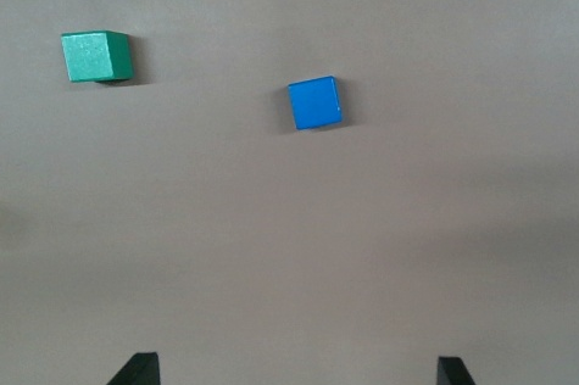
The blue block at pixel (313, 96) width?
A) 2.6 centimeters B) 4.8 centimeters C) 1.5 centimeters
B
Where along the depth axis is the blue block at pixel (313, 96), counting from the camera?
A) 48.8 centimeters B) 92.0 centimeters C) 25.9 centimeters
A
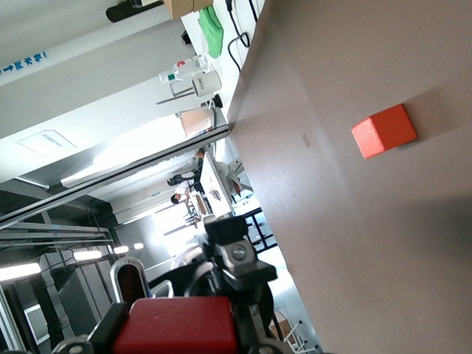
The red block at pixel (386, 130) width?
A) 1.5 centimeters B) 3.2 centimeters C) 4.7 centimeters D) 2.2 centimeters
C
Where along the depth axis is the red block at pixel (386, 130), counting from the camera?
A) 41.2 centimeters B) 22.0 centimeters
A
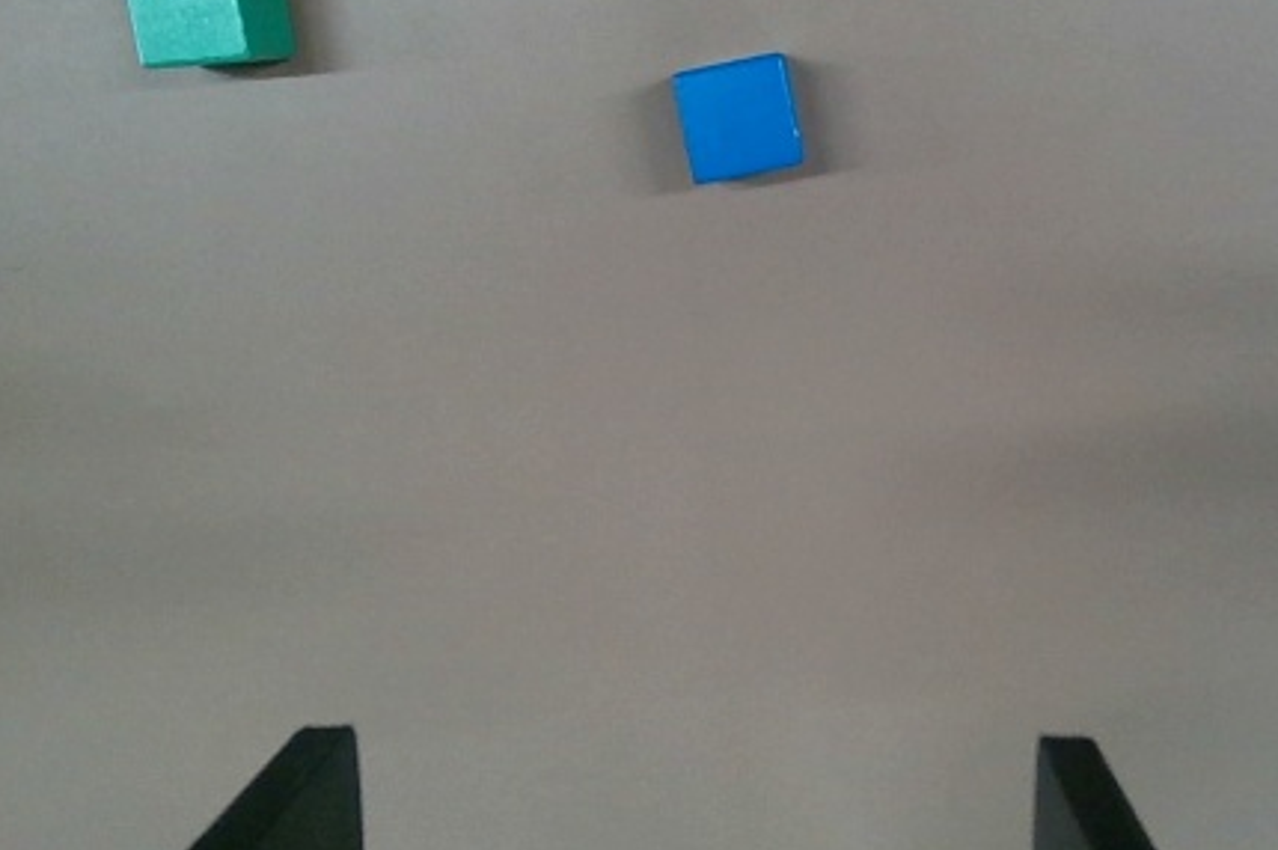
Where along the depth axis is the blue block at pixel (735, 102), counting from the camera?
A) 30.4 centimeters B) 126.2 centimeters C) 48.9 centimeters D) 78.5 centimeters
C
